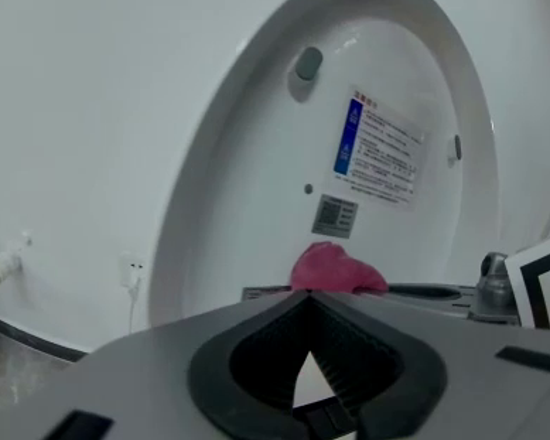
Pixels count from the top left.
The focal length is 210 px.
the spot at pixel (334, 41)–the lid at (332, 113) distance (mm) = 77
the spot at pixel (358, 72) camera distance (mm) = 176
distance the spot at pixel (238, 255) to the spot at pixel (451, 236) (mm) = 344
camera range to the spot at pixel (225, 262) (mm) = 183
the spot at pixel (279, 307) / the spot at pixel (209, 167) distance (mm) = 113
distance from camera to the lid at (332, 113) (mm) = 179
